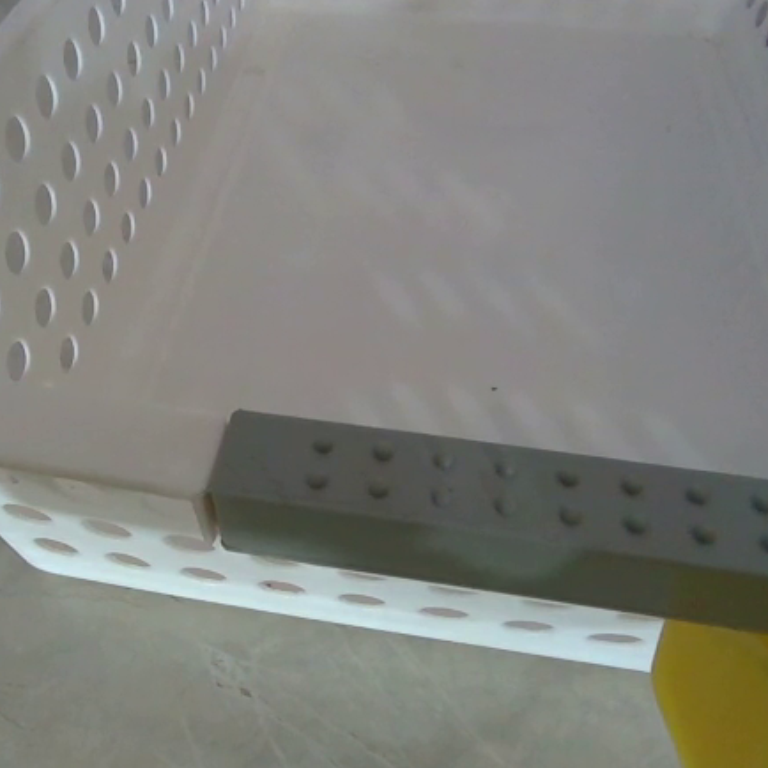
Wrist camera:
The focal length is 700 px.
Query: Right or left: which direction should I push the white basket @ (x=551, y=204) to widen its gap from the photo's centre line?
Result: right
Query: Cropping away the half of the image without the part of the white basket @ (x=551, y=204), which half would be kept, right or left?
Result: right
